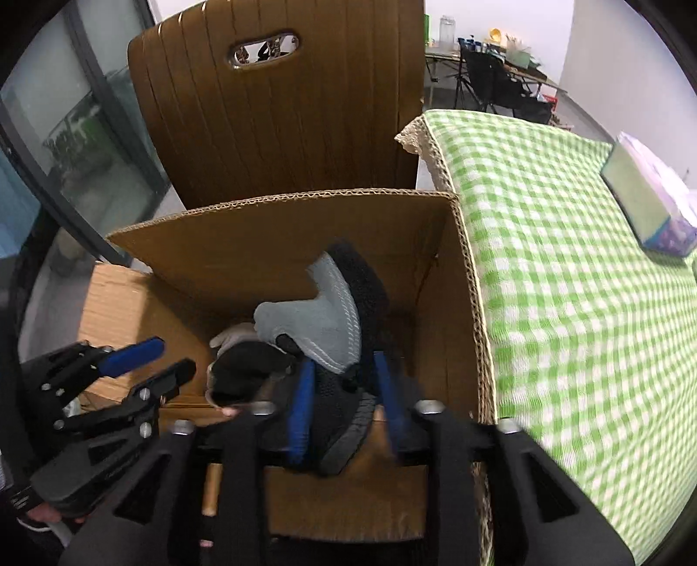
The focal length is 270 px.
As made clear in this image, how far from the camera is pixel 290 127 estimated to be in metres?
0.30

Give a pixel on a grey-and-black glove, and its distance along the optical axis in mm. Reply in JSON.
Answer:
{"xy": [331, 318], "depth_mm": 121}

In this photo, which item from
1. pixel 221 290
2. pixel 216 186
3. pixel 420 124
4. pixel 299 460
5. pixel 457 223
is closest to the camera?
pixel 299 460

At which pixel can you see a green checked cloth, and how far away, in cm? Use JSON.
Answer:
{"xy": [566, 261], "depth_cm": 12.5}

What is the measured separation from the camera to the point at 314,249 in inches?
8.18

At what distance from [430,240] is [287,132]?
0.808ft

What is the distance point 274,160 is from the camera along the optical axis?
334 millimetres

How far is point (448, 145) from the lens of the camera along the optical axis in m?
0.18

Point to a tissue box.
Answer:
(649, 205)

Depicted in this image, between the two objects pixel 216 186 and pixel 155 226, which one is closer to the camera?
pixel 155 226

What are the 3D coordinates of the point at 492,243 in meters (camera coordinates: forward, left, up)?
(0.134, -0.082, 0.026)

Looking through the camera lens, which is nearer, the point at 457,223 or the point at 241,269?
the point at 457,223

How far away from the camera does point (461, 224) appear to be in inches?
5.59

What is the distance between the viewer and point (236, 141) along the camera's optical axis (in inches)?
11.96

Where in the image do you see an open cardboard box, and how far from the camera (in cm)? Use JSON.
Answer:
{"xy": [283, 200], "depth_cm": 15.7}

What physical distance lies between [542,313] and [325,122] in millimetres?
312

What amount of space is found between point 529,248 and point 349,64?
276mm

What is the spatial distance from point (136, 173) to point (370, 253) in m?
1.77

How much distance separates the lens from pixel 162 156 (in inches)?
11.29

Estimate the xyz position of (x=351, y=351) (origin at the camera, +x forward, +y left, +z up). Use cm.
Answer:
(11.5, -0.2, -2.7)

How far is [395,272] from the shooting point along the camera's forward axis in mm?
239
